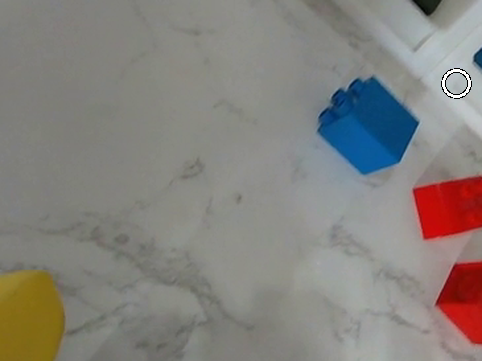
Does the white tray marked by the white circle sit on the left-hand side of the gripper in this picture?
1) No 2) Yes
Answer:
1
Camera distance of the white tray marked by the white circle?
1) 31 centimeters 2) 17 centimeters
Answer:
1
